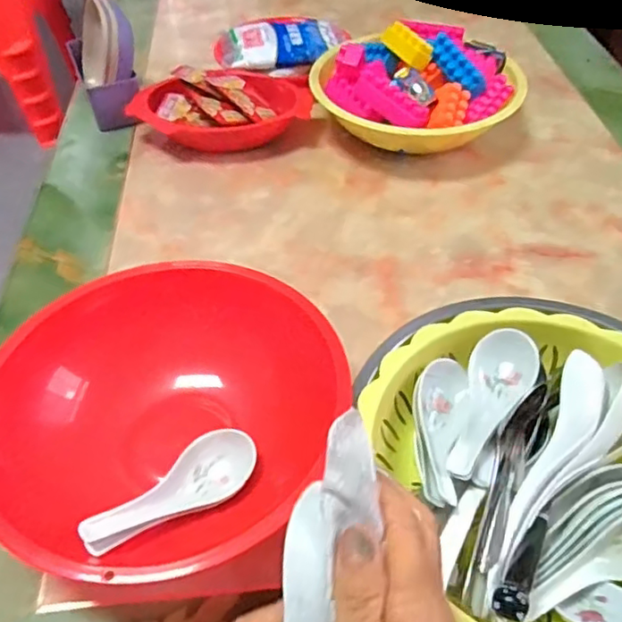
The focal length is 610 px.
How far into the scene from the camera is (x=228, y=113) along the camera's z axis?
2.344 feet

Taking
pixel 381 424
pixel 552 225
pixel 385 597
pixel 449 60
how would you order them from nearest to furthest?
1. pixel 385 597
2. pixel 381 424
3. pixel 552 225
4. pixel 449 60

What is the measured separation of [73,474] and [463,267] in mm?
395

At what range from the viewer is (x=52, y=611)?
0.39 m

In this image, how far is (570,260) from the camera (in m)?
0.60

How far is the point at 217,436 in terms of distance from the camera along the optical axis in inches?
17.41

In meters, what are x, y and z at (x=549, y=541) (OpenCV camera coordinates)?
(0.149, 0.144, 0.382)

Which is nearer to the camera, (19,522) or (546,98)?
(19,522)

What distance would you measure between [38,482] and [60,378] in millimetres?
72

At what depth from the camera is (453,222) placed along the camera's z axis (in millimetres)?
648

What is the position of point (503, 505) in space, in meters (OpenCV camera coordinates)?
(0.119, 0.120, 0.377)

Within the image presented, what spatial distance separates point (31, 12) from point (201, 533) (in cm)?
151.6

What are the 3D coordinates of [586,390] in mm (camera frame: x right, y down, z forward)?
(185, 54, 409)

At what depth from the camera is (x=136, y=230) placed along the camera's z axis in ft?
2.12

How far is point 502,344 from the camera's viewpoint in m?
0.45

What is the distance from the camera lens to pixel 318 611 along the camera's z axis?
0.802 feet

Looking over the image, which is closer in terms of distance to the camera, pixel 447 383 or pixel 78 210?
pixel 447 383

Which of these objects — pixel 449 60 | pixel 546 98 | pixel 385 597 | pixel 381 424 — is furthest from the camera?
pixel 546 98

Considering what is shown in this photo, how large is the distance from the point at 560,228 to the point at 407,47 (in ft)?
0.90

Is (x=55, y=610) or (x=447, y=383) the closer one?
(x=55, y=610)

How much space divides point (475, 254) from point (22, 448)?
1.441ft

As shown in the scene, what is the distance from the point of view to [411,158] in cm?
72.2

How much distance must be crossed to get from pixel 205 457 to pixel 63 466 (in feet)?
0.31
